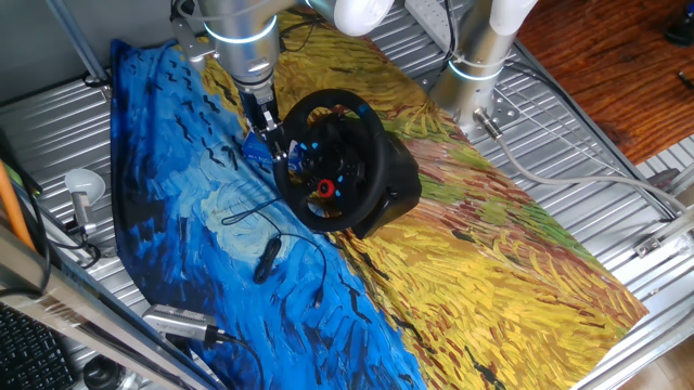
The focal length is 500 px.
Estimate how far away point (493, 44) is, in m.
0.984
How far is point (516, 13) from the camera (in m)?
0.913
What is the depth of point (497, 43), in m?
0.982
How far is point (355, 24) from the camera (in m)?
0.627
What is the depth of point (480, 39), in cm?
98.0
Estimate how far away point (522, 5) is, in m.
0.900
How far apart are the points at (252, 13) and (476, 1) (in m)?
0.483
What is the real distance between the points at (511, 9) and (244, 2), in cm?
50.9
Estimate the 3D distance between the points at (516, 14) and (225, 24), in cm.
55.2
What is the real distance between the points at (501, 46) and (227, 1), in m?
0.594
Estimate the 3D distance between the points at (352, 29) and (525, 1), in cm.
42.8
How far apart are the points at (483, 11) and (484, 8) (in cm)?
0.9
